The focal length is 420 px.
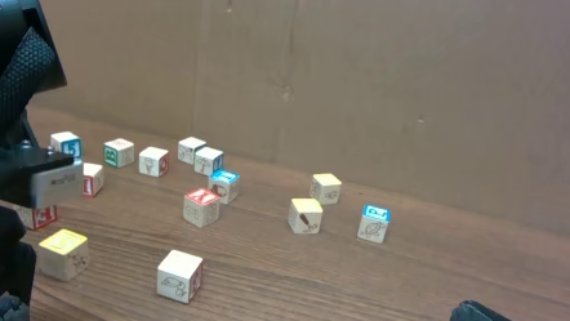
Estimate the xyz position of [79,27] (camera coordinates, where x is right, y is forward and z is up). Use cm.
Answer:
(-35.4, 69.2, 22.9)

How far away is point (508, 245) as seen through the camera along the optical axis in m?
0.533

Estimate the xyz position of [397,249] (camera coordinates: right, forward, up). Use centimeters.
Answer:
(12.7, 48.7, -10.1)

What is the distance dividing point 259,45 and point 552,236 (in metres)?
0.469

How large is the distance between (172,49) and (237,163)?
0.207 metres

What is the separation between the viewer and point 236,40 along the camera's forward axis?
2.009 ft

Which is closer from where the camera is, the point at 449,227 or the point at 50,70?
the point at 50,70

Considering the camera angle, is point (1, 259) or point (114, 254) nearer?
point (1, 259)

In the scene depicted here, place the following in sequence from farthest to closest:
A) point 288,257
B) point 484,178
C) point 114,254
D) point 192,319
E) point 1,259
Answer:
point 484,178 > point 288,257 > point 114,254 > point 192,319 > point 1,259

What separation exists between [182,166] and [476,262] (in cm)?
39.5

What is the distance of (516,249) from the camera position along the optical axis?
0.527 m

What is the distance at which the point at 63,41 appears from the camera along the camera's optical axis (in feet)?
2.340

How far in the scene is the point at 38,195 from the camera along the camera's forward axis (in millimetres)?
229

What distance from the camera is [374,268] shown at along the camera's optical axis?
445mm

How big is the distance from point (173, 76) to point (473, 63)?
0.431 metres

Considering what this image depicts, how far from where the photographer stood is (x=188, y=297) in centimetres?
34.7

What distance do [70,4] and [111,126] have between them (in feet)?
0.713

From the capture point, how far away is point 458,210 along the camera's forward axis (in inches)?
23.67

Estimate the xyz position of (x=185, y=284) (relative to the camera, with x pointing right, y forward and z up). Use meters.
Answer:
(-0.084, 0.342, -0.104)

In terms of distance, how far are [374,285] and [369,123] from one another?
10.15 inches

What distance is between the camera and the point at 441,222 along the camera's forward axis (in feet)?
1.853

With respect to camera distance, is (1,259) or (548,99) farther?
(548,99)

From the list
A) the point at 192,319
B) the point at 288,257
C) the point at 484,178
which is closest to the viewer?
the point at 192,319
